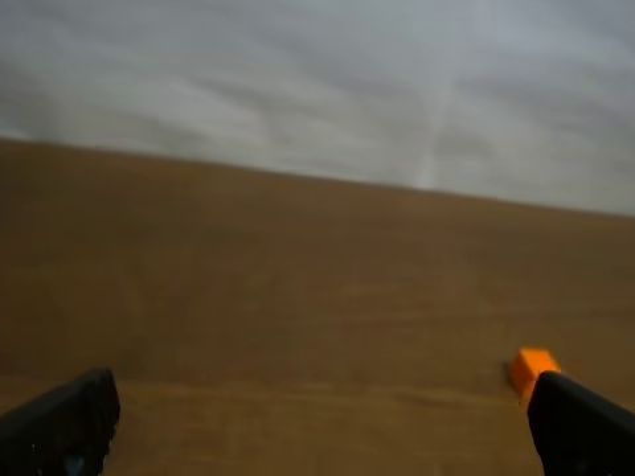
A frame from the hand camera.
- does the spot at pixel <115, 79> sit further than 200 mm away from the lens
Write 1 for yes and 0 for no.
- 1
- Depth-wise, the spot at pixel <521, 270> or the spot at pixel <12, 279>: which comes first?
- The spot at pixel <12, 279>.
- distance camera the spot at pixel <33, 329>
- Approximately 313 mm.
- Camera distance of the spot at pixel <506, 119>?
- Approximately 633 mm.
